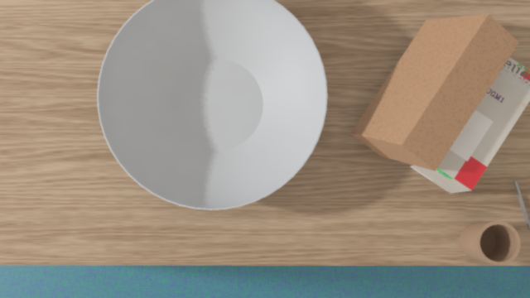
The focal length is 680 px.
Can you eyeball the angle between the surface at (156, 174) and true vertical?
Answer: approx. 46°
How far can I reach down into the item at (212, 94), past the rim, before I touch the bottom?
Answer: approx. 2.2 inches
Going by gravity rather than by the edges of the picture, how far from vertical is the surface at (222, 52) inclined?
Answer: approx. 63°
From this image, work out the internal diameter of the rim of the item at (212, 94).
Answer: approx. 8.2 inches
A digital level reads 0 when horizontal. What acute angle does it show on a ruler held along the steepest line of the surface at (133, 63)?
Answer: approx. 41°
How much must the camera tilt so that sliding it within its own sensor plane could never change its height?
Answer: approx. 6°
